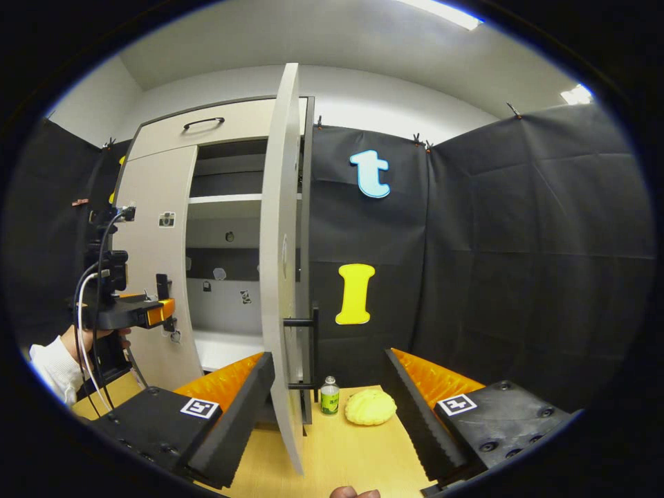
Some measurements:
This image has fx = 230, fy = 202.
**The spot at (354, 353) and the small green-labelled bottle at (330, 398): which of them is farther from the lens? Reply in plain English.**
Between the spot at (354, 353) and the small green-labelled bottle at (330, 398), the object deeper in the scene is the spot at (354, 353).

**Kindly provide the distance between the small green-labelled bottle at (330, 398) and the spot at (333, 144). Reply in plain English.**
distance from the small green-labelled bottle at (330, 398) to the spot at (333, 144) is roughly 111.0 cm

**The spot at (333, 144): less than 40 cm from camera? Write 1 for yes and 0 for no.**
0

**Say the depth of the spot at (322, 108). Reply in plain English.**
Judging by eye, the spot at (322, 108) is 94.5 cm from the camera.

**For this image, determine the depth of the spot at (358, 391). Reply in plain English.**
Judging by eye, the spot at (358, 391) is 68.7 cm from the camera.

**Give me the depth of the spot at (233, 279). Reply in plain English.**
The distance between the lens and the spot at (233, 279) is 65.7 cm.

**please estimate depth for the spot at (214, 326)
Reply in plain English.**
The z-distance from the camera to the spot at (214, 326) is 64.8 cm.

